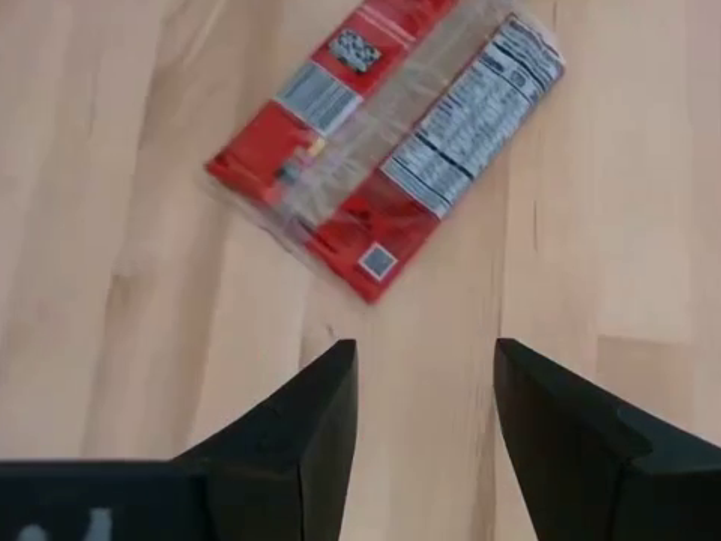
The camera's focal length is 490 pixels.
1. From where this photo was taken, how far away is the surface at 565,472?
about 2.8 in
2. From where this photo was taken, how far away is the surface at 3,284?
about 9.1 in
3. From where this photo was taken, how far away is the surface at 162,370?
about 8.8 in
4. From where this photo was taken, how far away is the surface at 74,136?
about 9.7 in
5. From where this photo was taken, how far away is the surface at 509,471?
about 8.4 in
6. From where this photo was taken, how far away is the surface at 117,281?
about 9.1 in
